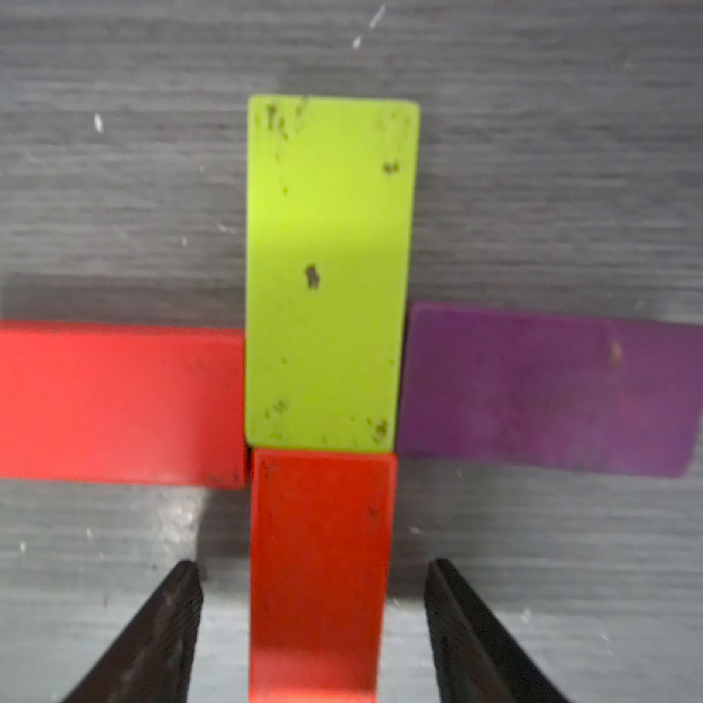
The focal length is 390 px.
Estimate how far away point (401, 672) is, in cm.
10.1
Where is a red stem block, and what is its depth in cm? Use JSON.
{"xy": [323, 505], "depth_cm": 7.7}
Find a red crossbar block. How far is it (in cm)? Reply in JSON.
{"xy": [94, 405], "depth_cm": 7.7}
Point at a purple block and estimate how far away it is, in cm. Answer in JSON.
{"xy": [553, 390], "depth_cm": 7.4}
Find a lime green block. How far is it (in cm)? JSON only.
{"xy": [329, 268], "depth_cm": 6.9}
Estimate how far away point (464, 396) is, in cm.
7.5
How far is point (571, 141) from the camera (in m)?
0.079
